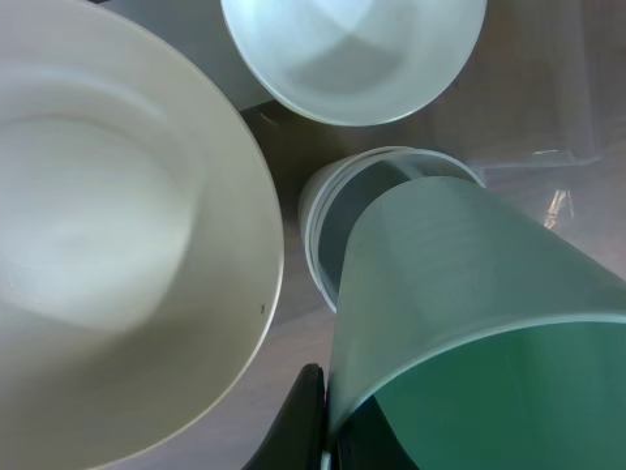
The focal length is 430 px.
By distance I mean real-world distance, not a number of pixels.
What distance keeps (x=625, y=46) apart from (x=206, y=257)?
0.316 m

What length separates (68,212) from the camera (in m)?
0.220

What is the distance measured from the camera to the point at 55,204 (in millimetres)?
218

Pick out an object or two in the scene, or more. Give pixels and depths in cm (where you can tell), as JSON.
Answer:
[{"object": "plate", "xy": [61, 248], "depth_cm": 22.3}, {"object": "bowl", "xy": [354, 54], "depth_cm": 23.3}, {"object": "green cup", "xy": [504, 341]}, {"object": "pale cup", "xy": [354, 196]}]

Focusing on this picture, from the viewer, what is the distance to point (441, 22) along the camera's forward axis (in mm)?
216

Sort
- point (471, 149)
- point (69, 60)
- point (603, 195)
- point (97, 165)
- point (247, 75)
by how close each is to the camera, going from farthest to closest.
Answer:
point (603, 195)
point (471, 149)
point (247, 75)
point (97, 165)
point (69, 60)

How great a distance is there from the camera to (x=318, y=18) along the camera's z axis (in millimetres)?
227

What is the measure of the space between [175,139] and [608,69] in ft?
0.960

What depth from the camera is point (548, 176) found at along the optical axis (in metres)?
0.293

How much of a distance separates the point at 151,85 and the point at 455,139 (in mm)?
186

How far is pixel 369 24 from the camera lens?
232 mm

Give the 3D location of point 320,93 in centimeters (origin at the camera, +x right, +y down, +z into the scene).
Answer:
(0.4, -7.5, 22.5)

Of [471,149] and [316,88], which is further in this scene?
[471,149]

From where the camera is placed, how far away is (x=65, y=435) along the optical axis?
205mm

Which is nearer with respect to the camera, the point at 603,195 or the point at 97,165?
the point at 97,165

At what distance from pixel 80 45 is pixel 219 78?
0.249 feet

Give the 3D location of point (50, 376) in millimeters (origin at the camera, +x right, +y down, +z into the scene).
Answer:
(-136, 73, 225)

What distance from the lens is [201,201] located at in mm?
228
